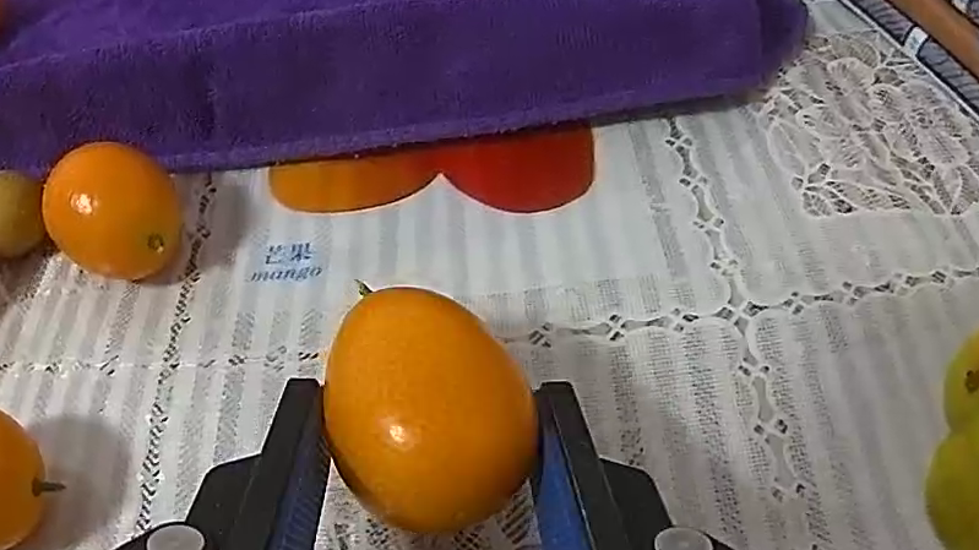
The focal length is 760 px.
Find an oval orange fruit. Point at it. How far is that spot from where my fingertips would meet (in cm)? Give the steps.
Where the fingertips would meet: at (435, 418), depth ≈ 12.9 cm
Oval orange fruit: at (430, 410), depth ≈ 9.9 cm
Forward = object depth - fingertip depth = 9.9 - 12.9 = -3.0 cm
Right of the fingertips ≈ -0.1 cm
Down from the fingertips ≈ -1.0 cm
Total distance = √(forward² + right² + down²) = √((-3.0)² + (-0.1)² + (-1.0)²) = 3.2 cm
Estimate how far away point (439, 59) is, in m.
0.177
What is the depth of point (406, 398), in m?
0.101
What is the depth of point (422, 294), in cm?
11.8
